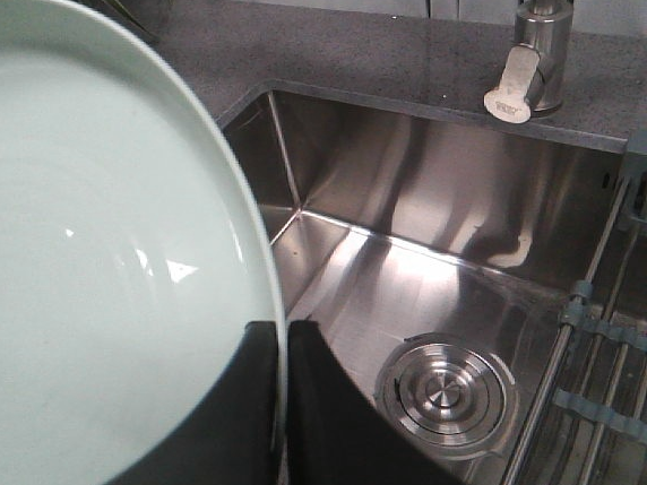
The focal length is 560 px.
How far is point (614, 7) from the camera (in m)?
0.571
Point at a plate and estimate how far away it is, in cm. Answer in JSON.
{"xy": [100, 270], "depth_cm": 15.1}
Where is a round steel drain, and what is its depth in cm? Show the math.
Pixel: (441, 392)
Endpoints: (419, 440), (468, 348)
Apparent span = sqrt((468 - 419)^2 + (440 - 348)^2) = 104 px
Physical span: about 10.9 cm
Depth = focal length * physical span / apparent span = 560 * 10.9 / 104 = 58.7 cm
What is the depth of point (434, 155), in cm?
58.9
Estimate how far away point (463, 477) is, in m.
0.504
